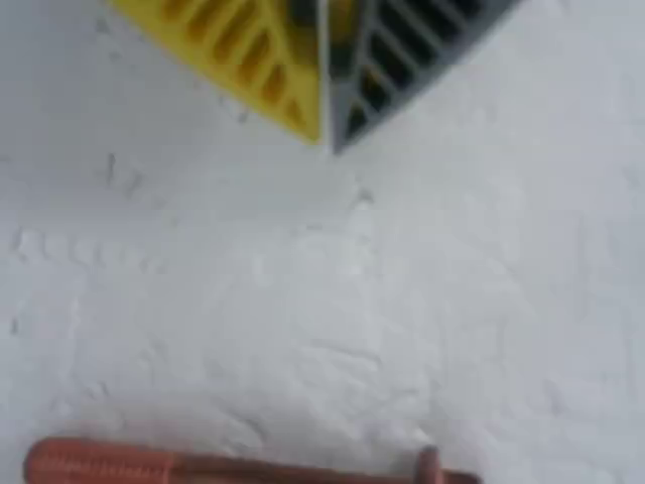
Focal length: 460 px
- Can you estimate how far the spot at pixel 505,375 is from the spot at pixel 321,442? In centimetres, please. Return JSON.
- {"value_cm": 6.5}
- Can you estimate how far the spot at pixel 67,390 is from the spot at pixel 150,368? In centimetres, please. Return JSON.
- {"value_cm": 2.7}
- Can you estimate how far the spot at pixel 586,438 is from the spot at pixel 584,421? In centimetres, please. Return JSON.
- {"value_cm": 0.5}
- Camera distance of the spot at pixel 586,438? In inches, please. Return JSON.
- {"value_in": 5.9}
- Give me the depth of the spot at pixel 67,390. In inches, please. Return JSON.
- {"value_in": 5.8}
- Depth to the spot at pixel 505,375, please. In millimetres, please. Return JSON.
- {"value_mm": 154}
